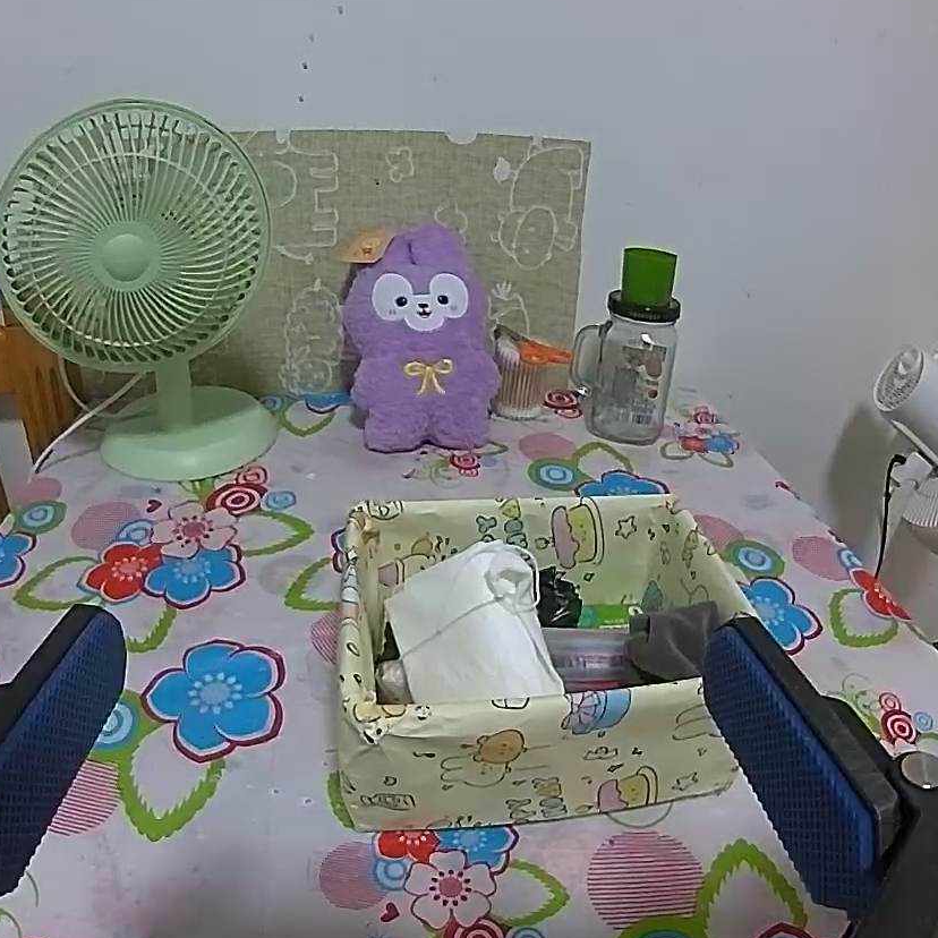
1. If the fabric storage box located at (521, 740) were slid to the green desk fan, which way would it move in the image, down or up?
up
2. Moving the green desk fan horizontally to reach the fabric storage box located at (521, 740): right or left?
right
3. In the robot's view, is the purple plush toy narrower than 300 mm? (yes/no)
Yes
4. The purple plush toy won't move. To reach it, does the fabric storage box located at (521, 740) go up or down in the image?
up
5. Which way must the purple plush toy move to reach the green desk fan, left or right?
left
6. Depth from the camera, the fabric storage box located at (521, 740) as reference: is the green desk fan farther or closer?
farther
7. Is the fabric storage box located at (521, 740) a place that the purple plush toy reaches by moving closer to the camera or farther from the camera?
closer
